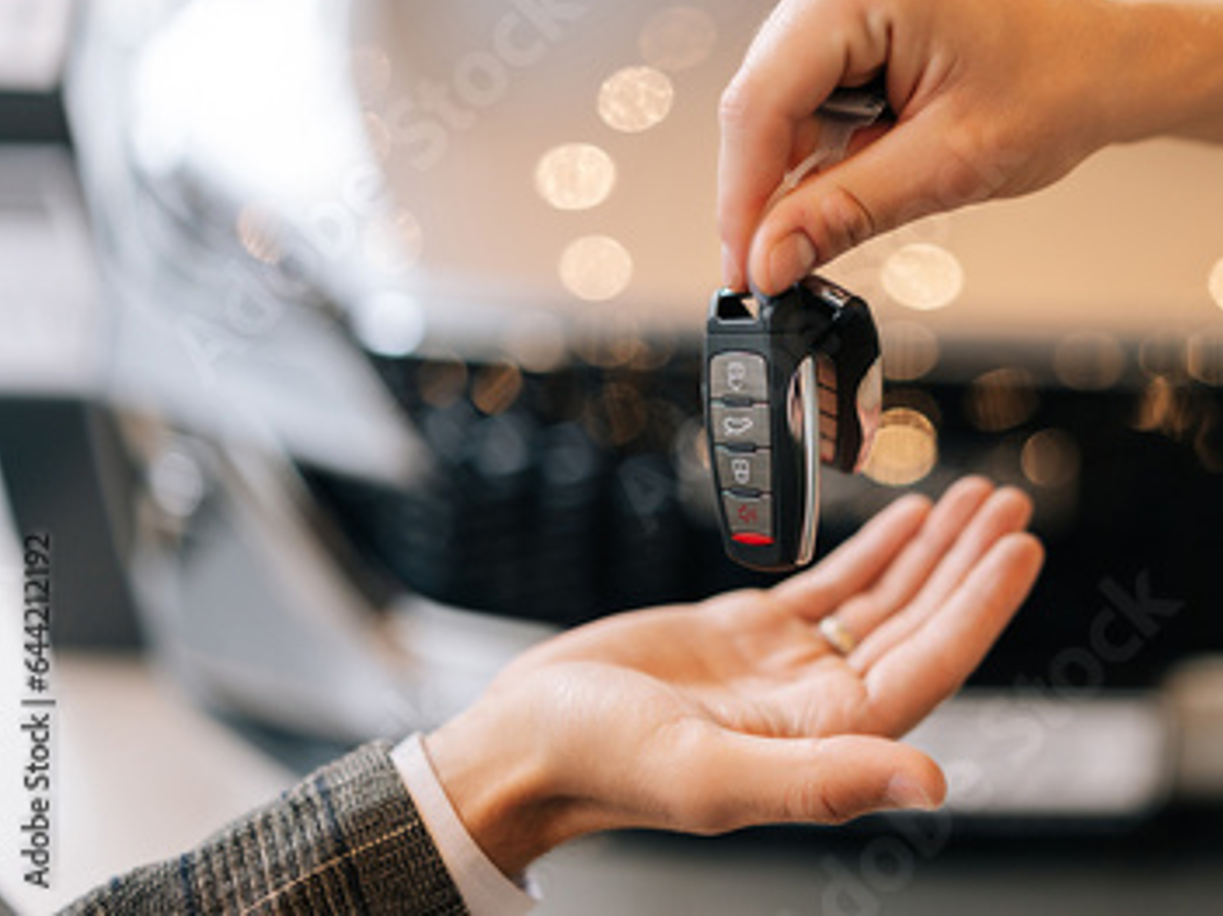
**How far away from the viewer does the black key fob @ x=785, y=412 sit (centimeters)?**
67.1

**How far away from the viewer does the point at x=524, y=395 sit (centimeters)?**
100.2

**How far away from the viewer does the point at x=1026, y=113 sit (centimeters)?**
71.2

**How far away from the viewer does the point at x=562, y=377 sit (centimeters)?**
100.0

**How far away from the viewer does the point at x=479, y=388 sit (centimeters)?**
100.6

